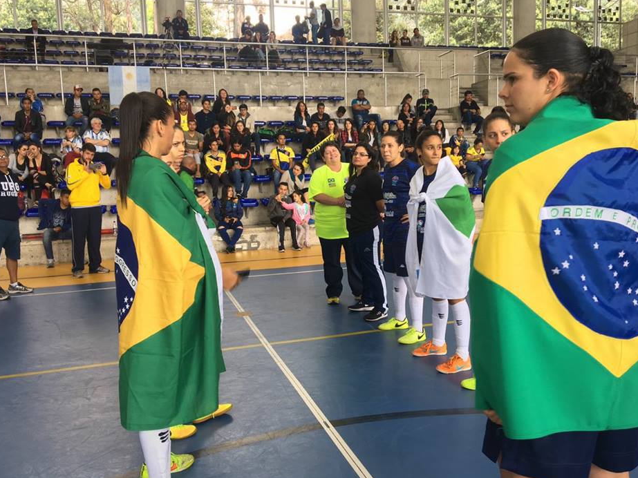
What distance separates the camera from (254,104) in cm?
1565

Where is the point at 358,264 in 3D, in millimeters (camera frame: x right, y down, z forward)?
(419, 269, 5927)

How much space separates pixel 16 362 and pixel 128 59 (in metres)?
13.7

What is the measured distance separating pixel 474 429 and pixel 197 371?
5.83 feet

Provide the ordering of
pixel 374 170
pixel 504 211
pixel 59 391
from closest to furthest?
1. pixel 504 211
2. pixel 59 391
3. pixel 374 170

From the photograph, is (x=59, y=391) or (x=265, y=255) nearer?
(x=59, y=391)

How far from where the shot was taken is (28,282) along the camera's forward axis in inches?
308

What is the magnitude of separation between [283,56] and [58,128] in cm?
828

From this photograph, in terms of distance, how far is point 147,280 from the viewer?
2306 millimetres

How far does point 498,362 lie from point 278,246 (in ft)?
30.3

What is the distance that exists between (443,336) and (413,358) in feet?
1.02

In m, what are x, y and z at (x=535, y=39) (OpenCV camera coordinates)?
(0.57, -0.52, 1.46)

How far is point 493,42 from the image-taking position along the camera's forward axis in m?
23.5

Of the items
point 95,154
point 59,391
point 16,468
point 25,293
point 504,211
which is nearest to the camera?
point 504,211

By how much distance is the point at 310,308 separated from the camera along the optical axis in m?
6.20

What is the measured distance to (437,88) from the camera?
18.3 metres

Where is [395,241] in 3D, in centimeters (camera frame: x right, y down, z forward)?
(70, 2, 509)

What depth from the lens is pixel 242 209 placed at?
434 inches

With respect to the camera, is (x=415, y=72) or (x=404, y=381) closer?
(x=404, y=381)

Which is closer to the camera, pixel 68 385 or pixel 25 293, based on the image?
pixel 68 385

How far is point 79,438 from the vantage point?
131 inches

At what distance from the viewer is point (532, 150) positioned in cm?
135

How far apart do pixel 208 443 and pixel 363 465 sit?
0.94m
